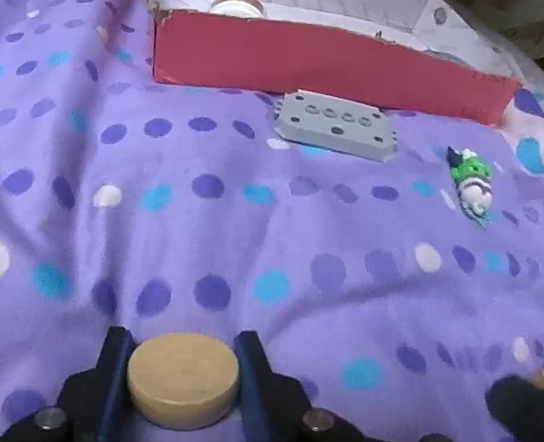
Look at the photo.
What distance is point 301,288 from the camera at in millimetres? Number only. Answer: 140
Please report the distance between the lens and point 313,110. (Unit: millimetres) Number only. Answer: 216
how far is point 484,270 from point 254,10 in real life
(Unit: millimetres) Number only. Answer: 187
